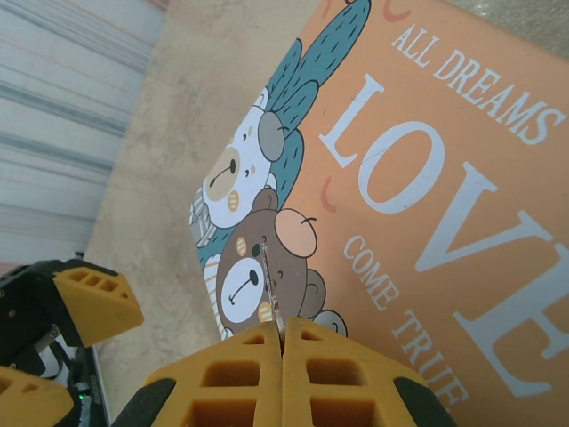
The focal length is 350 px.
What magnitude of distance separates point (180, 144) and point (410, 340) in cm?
35.0

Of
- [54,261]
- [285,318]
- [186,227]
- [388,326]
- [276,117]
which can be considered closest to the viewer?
[388,326]

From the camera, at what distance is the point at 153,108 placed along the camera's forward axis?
1.568 ft

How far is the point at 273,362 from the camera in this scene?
0.070 meters

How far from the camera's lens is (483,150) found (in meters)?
0.075

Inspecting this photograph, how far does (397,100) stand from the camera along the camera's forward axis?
95 mm

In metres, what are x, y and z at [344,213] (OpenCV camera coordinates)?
(0.018, 0.000, 0.101)

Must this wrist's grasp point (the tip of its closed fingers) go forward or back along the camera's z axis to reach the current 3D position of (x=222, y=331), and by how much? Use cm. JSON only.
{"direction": "forward", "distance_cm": 4.1}

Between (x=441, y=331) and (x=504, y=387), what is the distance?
1.4 cm

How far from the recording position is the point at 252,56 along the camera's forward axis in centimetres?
30.4

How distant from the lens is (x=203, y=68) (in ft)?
1.248

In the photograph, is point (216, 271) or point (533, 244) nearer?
point (533, 244)

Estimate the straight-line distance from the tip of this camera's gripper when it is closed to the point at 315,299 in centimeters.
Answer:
1.5

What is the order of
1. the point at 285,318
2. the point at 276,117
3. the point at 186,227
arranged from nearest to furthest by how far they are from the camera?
the point at 285,318 < the point at 276,117 < the point at 186,227

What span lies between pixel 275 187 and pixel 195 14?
399 mm

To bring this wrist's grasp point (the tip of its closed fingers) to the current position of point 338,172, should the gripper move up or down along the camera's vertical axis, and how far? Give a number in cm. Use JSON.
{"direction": "up", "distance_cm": 4.6}

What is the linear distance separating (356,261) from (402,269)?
14 mm

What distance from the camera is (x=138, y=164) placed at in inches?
18.94

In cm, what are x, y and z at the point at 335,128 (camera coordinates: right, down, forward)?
(1.7, -2.6, 11.1)

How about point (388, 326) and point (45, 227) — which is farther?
point (45, 227)

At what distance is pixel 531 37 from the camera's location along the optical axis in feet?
0.460

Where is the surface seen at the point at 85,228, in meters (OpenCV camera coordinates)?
(-0.369, 0.032, 0.653)

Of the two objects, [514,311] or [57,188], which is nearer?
[514,311]

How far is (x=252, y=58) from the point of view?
305 mm

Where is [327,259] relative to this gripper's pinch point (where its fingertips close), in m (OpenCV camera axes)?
(0.013, -0.020, 0.009)

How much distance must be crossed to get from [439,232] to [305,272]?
43 millimetres
